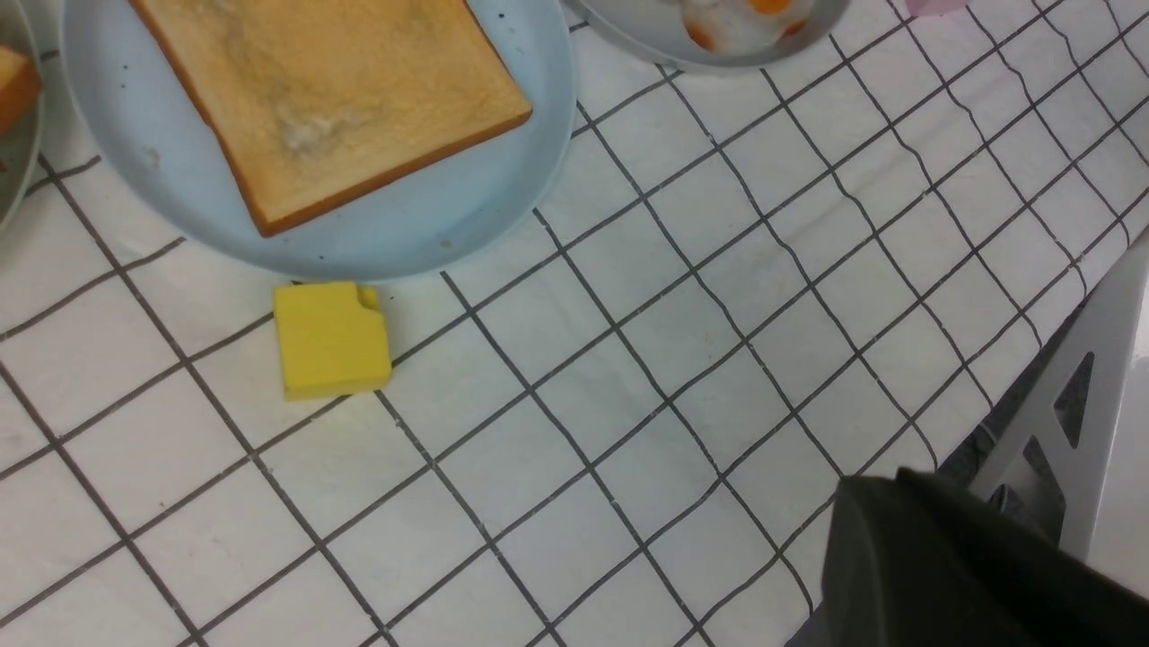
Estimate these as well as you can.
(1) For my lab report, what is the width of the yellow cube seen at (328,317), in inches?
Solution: 1.4 in
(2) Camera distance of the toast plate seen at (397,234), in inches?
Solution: 13.2 in
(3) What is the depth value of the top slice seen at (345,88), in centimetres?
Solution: 32.0 cm
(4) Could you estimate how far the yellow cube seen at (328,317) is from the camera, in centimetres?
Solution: 28.5 cm
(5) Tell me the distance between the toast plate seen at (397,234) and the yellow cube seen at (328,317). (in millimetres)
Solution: 63 mm
